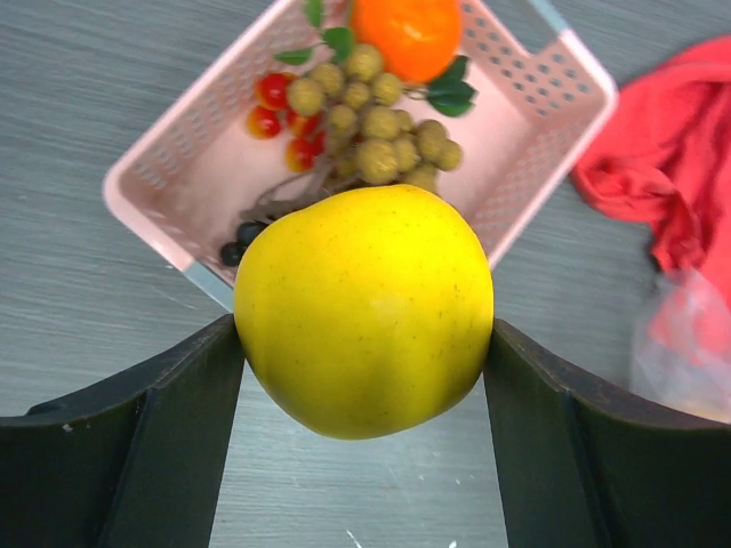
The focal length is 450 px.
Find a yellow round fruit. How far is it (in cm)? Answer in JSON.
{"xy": [363, 301], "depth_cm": 10.6}
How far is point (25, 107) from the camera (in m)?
0.304
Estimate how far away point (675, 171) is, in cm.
40.9
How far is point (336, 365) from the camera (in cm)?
10.9
